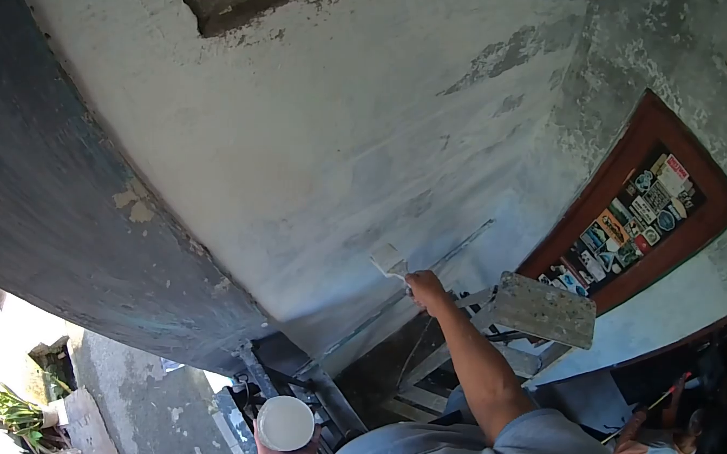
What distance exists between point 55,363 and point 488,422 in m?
3.138

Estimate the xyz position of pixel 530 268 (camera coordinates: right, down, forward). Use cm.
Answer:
(81.5, 18.7, 145.9)

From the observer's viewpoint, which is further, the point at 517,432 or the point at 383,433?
the point at 383,433

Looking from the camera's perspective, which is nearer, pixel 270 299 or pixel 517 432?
pixel 517 432

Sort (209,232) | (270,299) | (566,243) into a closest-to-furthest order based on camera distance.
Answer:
(209,232) < (270,299) < (566,243)

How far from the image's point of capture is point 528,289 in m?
0.780

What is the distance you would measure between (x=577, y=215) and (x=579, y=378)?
124.0 centimetres

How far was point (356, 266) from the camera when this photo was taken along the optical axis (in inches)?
33.85

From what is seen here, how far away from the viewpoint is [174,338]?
19.53 inches

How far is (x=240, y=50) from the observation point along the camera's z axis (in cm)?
26.0

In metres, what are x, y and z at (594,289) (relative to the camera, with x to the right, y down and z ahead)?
(0.944, 0.229, 1.090)

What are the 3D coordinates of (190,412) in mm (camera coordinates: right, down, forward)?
(-1128, 1235, 1744)

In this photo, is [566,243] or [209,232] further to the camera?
[566,243]

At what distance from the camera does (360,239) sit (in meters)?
0.757

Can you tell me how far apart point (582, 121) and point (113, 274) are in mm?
1177

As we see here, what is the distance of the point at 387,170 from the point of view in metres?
0.617

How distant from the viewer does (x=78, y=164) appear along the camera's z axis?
0.669ft

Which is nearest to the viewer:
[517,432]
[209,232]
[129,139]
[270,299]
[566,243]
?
[129,139]

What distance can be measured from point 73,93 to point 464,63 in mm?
554

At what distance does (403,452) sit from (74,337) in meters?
2.770

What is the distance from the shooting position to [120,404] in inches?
64.19

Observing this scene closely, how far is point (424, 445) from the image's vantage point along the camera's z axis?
0.358m

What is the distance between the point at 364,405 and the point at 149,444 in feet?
4.927
